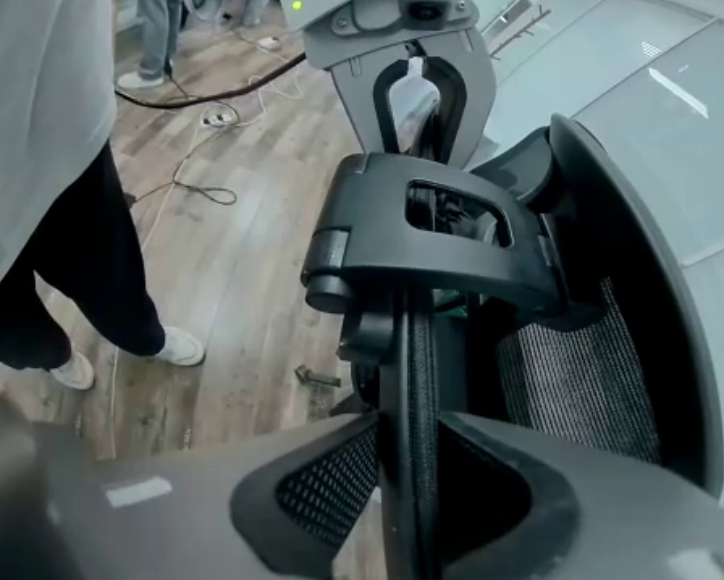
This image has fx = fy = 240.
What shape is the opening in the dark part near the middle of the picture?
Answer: A rounded rectangle
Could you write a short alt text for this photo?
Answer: A wide-angle view past dark mechanical parts and a mesh seat-like object to a wood-look floor with people standing on it.
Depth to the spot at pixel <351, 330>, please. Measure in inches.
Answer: 4.4
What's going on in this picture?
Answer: A camera looks past grey and black equipment in an indoor space, with a person in dark trousers standing on the left and cables lying across the wood-look floor.
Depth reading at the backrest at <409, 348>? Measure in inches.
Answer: 4.0
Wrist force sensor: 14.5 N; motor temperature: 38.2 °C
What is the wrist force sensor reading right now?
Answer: 14.5 N
